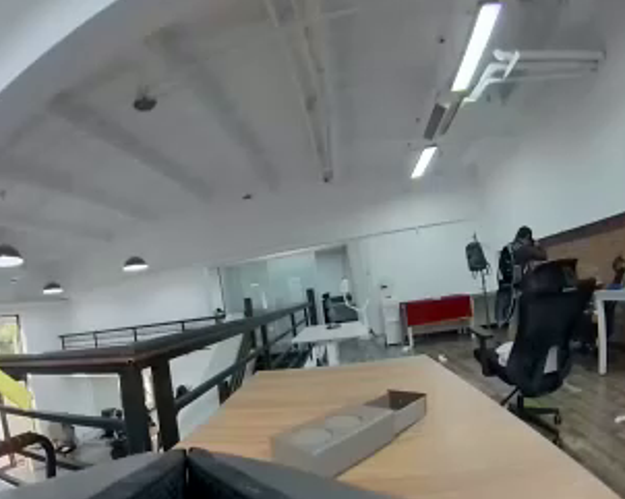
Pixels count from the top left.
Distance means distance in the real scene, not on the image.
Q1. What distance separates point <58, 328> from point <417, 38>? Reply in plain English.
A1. The straight-line distance between point <58, 328> and point <417, 38> is 7.78 m.

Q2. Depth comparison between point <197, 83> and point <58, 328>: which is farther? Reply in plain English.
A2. In terms of distance to the camera, between point <197, 83> and point <58, 328> the larger belongs to point <58, 328>.

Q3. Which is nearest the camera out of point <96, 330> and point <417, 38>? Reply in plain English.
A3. Point <96, 330> and point <417, 38> differ in depth, and the closer of them is point <417, 38>.

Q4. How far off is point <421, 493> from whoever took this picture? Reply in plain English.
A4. The photo places point <421, 493> at a depth of 0.43 m.

